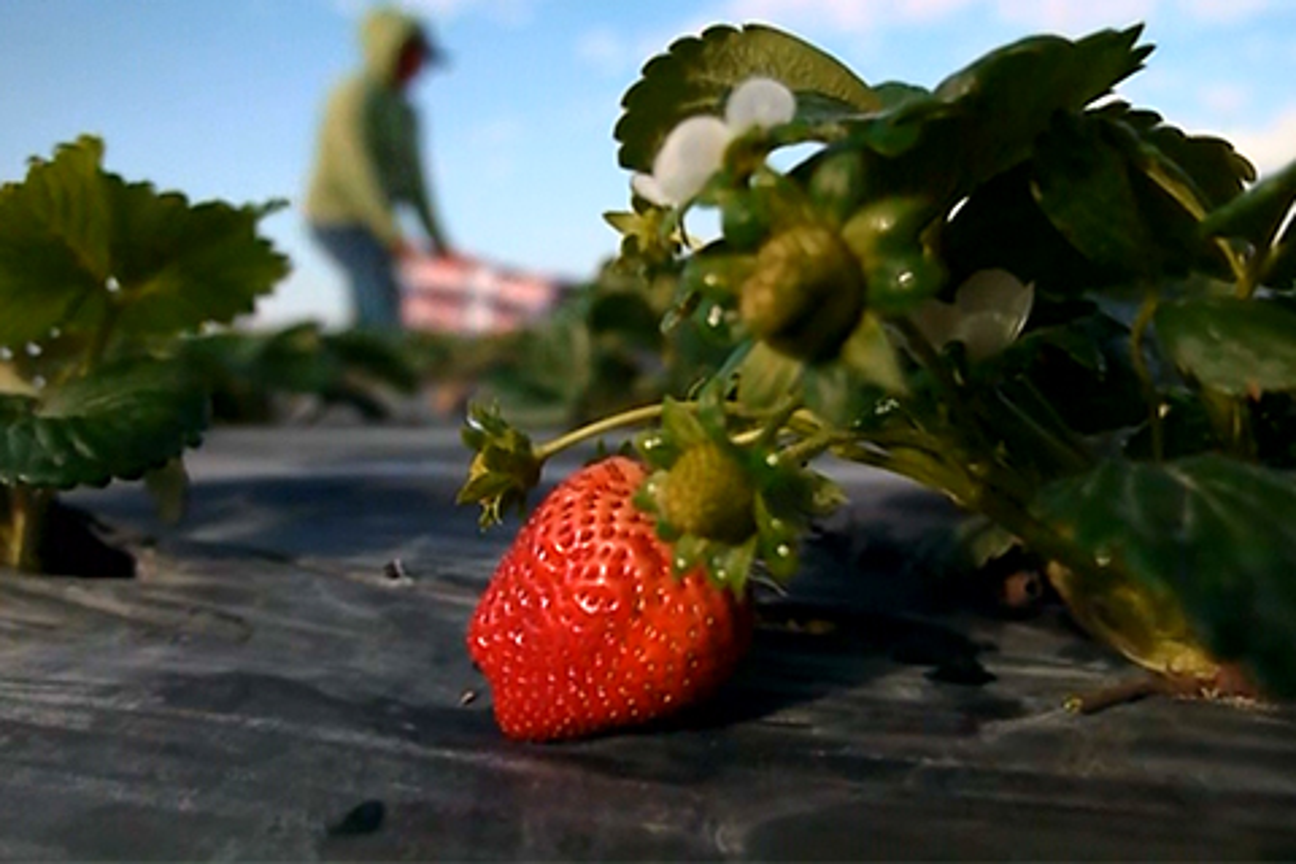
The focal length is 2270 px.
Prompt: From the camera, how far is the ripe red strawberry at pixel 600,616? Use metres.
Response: 0.333 m

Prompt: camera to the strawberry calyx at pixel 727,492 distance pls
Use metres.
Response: 0.306 m

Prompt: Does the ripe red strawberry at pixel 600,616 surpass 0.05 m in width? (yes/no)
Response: no

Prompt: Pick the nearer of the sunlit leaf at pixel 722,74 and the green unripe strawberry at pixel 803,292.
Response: the green unripe strawberry

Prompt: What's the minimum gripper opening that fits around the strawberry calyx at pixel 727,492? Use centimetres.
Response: 2.4 cm

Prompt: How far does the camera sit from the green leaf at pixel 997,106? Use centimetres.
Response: 31.3 cm

